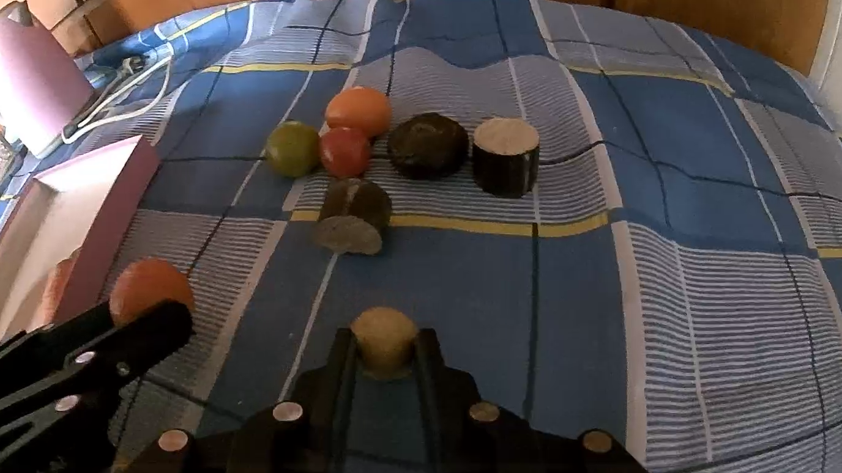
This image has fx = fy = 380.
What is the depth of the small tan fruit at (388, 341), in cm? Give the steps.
Real size ~ 2.4 cm
Edge pixels: (377, 307), (400, 377)
Apparent size = sqrt((400 - 377)**2 + (377 - 307)**2) = 74 px
Distance = focal length * real size / apparent size = 380 * 2.4 / 74 = 12.3 cm
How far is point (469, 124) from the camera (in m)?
0.211
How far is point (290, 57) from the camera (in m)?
0.297
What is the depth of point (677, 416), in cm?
9.5
